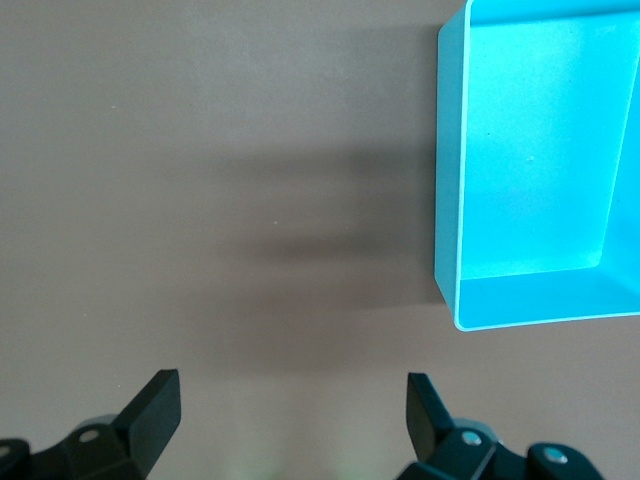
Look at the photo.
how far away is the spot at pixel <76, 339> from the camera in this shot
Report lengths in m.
The spot at pixel <76, 339> is at a depth of 0.507 m.
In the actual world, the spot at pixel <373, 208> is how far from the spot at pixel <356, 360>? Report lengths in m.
A string stretched from the spot at pixel <373, 208> to the spot at pixel <356, 360> would measure 0.217 m.
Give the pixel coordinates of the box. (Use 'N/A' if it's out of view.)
<446, 179>
